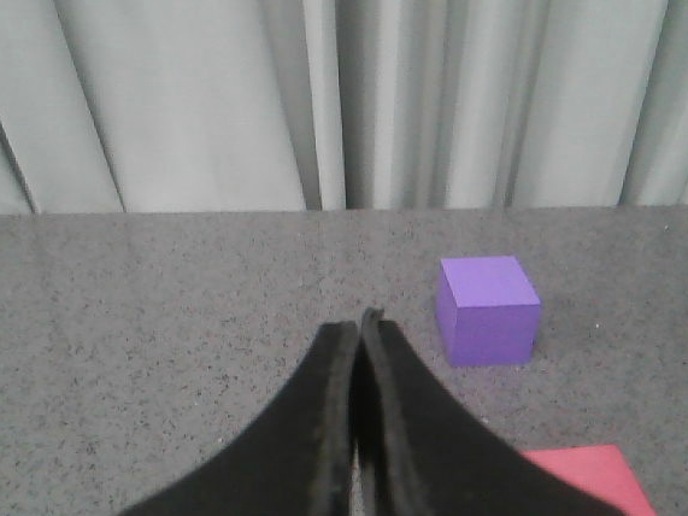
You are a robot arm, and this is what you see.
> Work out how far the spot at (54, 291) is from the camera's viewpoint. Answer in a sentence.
Along the camera's viewing axis, the spot at (54, 291) is 53.8 centimetres out.
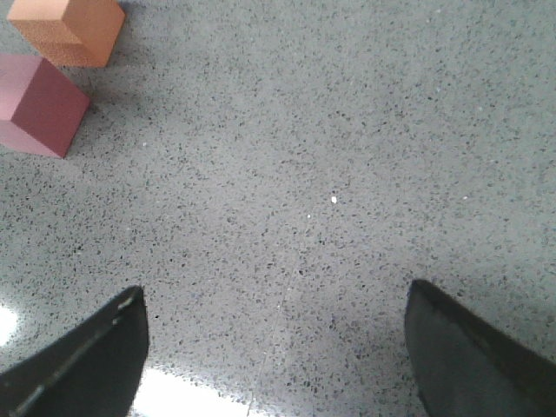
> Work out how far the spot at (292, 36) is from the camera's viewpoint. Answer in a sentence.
Along the camera's viewing axis, the spot at (292, 36) is 36.4 centimetres out.
